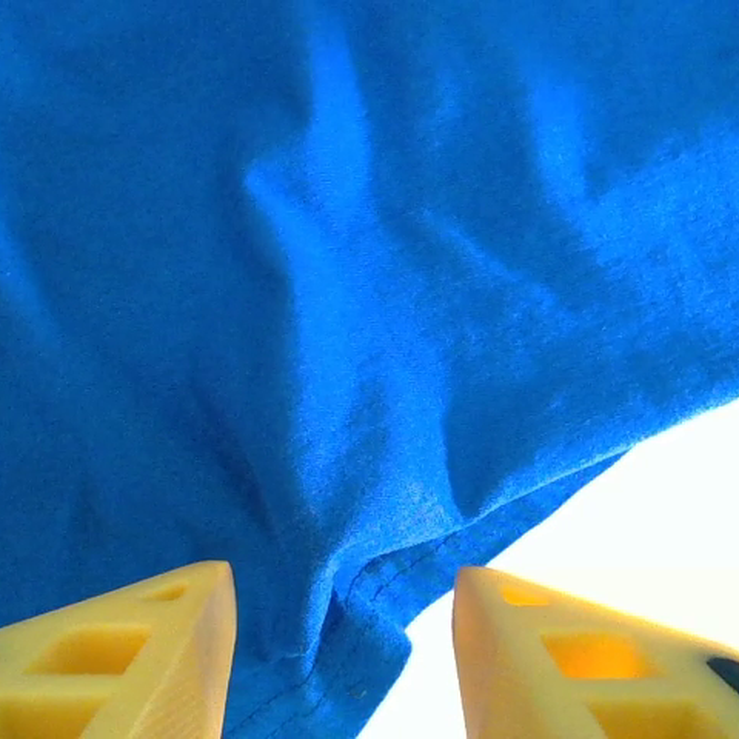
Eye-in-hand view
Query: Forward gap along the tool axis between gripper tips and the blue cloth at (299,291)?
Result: 2.8in
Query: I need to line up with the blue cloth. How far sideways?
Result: left: 0.4in
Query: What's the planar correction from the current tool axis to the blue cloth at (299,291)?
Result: left: 0.4in, up: 1.0in
